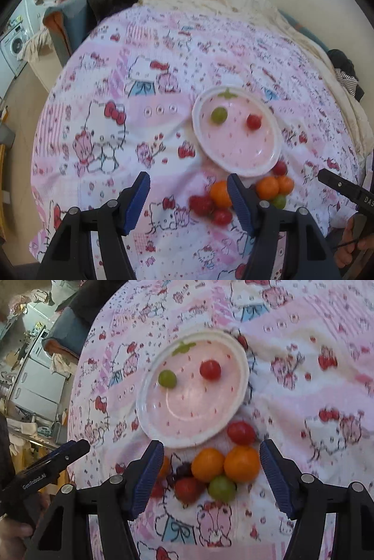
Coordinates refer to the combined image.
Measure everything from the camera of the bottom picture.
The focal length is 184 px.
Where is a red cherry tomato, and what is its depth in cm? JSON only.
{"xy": [210, 369], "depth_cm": 26.8}
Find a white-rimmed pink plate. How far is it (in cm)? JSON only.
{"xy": [147, 403], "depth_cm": 30.9}
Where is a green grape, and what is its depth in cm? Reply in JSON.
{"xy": [222, 487], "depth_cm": 18.1}
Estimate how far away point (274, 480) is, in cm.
8.4
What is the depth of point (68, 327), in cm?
45.9
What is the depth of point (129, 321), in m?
0.463
